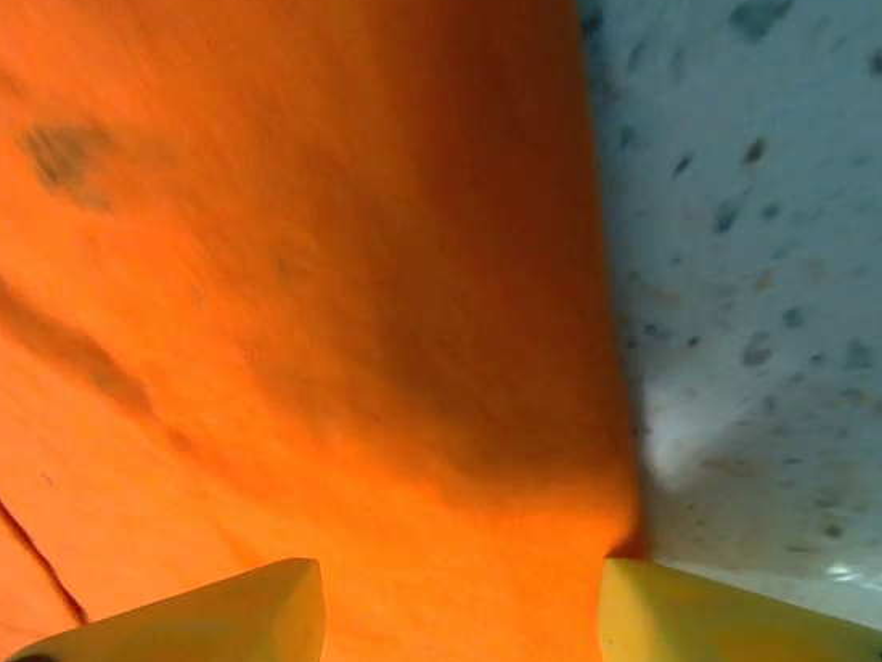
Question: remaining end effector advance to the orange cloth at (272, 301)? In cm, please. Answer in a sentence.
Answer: Depth-wise, along the approach, the orange cloth at (272, 301) lies in front of the fingers by 2.2 centimeters.

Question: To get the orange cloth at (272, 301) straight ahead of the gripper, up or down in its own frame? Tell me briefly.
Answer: The gripper should go up.

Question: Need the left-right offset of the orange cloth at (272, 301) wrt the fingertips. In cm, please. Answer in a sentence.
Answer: Centering the tool tip on the orange cloth at (272, 301) calls for a sideways translation of 2.9 centimeters left.

